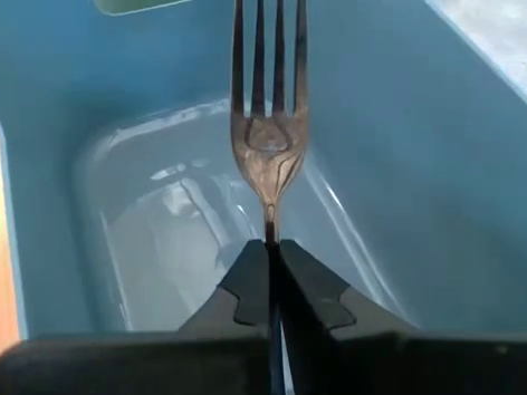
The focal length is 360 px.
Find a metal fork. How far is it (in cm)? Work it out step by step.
Position in the image: (268, 135)
Edge pixels: (231, 122), (306, 122)
Apparent size = 306 - 231 = 75 px
Real size ≈ 2.1 cm
Distance from the camera = focal length · real size / apparent size = 360 · 2.1 / 75 = 10.1 cm
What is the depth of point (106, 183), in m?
0.226
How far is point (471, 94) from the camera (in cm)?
13.6
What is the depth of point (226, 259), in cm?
20.7
